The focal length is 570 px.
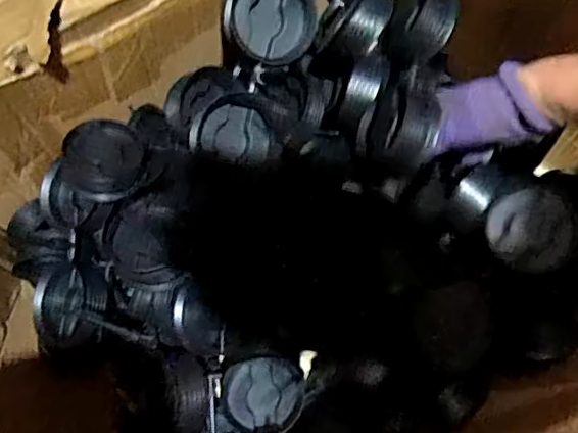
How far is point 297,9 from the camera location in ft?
1.604

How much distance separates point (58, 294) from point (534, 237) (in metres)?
0.422

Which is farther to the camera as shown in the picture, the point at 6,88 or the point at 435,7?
the point at 435,7

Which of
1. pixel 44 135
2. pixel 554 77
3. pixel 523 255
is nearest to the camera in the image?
pixel 554 77

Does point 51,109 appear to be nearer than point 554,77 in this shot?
No

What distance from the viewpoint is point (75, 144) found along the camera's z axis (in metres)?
0.523

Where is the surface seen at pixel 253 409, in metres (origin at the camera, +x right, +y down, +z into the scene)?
(-0.033, 0.180, 0.532)

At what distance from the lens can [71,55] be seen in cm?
45.2

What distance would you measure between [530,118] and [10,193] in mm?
474

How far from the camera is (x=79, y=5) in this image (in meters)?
0.428

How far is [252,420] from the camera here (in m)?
0.526

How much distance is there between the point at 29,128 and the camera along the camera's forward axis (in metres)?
0.492

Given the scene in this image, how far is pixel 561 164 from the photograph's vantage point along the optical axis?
2.142 feet

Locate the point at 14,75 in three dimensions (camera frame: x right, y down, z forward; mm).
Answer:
(-209, -108, 433)

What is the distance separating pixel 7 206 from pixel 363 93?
14.44 inches

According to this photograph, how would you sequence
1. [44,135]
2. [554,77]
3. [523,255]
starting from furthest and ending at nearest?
[44,135] → [523,255] → [554,77]

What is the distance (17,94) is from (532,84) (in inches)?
15.40

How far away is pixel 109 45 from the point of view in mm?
470

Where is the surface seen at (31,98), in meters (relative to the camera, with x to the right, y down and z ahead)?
(-0.209, -0.095, 0.461)

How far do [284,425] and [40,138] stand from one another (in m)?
0.338

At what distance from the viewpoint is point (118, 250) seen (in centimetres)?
50.6

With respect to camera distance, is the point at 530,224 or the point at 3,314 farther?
the point at 3,314

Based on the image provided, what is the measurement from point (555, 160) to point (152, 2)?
471 mm
